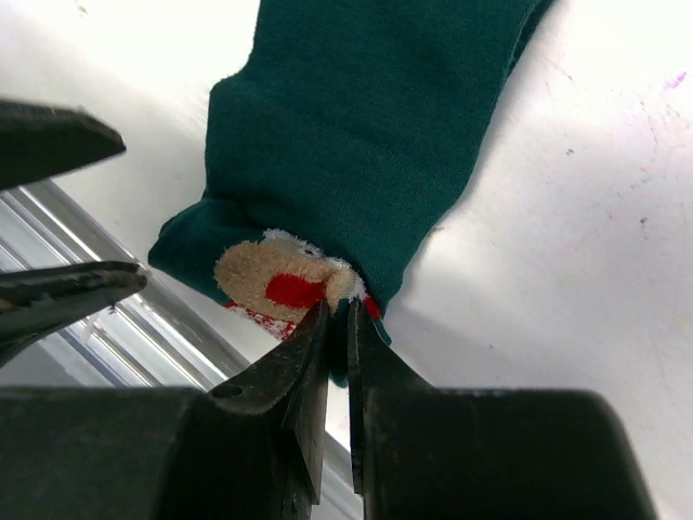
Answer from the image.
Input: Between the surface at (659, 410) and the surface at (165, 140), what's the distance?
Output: My estimate is 20.5 cm.
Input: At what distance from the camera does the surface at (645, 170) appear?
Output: About 11.6 cm from the camera.
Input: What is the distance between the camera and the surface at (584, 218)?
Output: It's 12.6 cm away.
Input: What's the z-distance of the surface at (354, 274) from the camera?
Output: Roughly 14.1 cm from the viewpoint.
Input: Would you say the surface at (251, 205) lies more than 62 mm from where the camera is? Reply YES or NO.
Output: YES
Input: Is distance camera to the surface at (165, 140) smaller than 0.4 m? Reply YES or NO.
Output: YES
